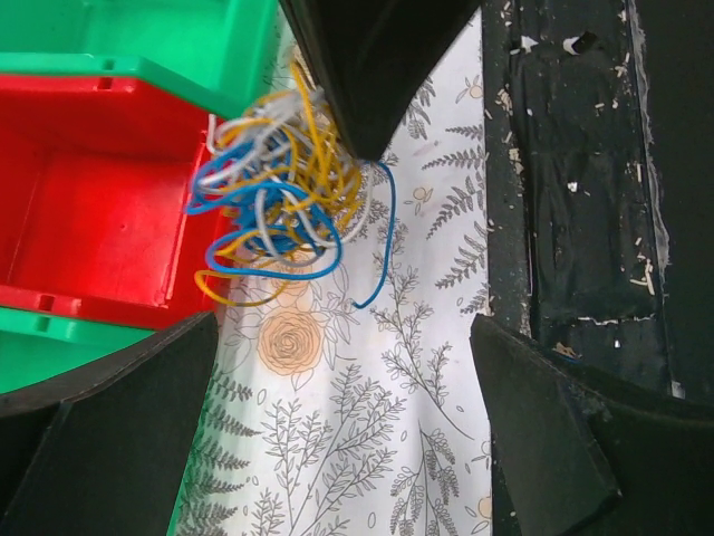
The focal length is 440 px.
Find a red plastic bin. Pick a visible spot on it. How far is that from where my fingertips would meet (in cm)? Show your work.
Where the fingertips would meet: pixel (344, 325), depth ≈ 14.9 cm
Red plastic bin: pixel (103, 153), depth ≈ 30.1 cm
Ahead = object depth − fingertip depth = 30.1 − 14.9 = 15.2 cm
Right of the fingertips ≈ -16.9 cm
Down from the fingertips ≈ -10.0 cm
Straight-line distance = √(ahead² + right² + down²) = √(15.2² + (-16.9)² + (-10.0)²) = 24.8 cm
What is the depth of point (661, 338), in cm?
22.5
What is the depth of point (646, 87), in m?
0.248
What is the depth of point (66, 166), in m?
0.306
